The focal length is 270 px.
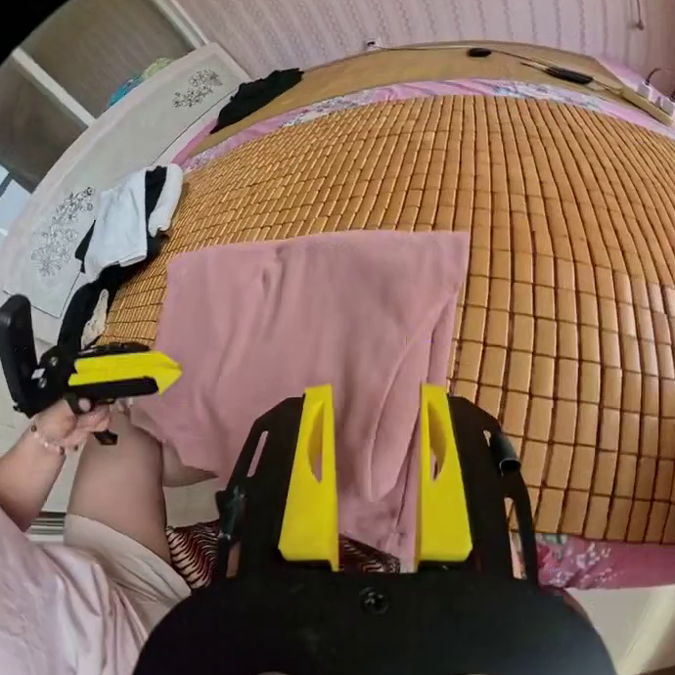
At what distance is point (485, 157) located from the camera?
0.37m

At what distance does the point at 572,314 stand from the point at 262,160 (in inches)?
31.45

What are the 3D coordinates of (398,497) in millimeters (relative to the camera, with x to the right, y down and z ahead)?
(52, 141, 211)

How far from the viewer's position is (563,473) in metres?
0.17

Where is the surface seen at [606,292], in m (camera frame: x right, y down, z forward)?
(0.290, -0.066, 0.209)

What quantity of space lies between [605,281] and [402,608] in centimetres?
36.2

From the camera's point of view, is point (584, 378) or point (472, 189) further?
point (472, 189)

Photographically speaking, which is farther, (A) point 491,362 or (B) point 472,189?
(B) point 472,189

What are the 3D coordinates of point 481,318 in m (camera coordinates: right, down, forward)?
(0.148, -0.024, 0.259)

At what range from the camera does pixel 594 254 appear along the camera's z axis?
0.23 metres

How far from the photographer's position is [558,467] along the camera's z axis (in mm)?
171

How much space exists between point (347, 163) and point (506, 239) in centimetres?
35.7

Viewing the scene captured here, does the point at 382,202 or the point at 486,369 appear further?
the point at 382,202

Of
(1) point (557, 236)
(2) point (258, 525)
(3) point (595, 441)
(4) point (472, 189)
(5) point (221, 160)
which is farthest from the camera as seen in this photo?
(5) point (221, 160)

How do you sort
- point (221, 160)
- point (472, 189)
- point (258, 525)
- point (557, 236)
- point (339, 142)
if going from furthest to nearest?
point (221, 160) → point (339, 142) → point (472, 189) → point (557, 236) → point (258, 525)

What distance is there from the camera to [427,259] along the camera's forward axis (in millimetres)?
255

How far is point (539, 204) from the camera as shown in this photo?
293 millimetres

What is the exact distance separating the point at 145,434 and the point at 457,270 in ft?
2.06

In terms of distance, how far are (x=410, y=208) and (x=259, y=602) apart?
425mm

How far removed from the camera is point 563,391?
0.20 meters

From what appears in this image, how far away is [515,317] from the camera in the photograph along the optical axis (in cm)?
24.5

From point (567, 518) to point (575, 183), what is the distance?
1.495 feet

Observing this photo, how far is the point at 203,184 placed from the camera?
2.671ft
